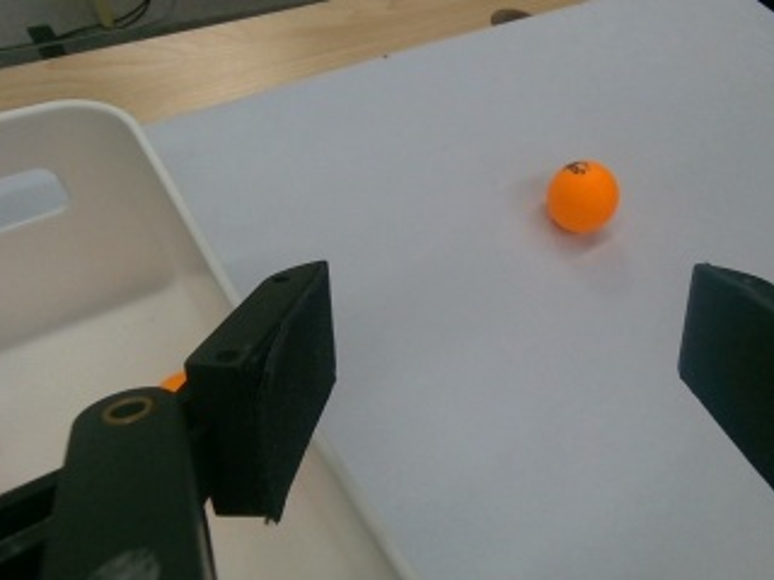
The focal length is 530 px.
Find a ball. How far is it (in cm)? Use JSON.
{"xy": [584, 194], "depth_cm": 28.5}
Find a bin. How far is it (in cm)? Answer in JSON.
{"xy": [52, 146], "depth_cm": 17.7}
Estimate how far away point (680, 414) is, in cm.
26.2
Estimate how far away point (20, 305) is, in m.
0.208
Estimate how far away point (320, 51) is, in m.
0.388
